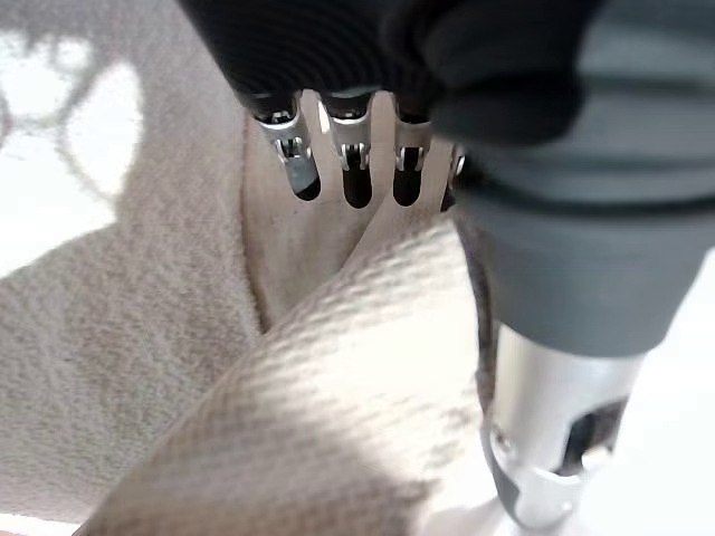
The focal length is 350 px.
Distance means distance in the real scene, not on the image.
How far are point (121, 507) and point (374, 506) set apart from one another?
0.07 metres

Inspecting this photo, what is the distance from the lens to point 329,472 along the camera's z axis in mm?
106

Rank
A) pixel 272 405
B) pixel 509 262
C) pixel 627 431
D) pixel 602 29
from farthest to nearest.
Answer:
pixel 627 431, pixel 272 405, pixel 509 262, pixel 602 29

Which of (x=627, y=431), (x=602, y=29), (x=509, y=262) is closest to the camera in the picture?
(x=602, y=29)

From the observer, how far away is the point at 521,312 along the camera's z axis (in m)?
0.07

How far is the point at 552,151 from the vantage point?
5.0 centimetres

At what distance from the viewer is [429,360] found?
0.348 ft

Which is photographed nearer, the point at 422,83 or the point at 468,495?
the point at 422,83

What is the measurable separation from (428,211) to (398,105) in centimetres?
6.1

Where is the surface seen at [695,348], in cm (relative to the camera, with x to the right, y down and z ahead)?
(14.7, 2.7, 15.5)

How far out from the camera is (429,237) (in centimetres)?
9.9

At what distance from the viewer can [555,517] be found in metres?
0.11

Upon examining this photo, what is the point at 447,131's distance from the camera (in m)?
0.06

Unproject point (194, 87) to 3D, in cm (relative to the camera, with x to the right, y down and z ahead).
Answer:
(-9.8, -11.6, 20.3)

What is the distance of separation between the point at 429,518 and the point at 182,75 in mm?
250

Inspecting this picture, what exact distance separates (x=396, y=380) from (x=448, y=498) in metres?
0.05

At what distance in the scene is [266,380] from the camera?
9.6 centimetres

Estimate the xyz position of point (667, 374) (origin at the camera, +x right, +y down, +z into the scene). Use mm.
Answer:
(132, 38, 153)

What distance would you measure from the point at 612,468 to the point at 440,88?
16.4 centimetres

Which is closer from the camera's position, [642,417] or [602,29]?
[602,29]

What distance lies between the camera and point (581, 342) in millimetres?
68

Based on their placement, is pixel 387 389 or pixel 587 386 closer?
pixel 587 386

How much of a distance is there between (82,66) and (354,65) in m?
0.21
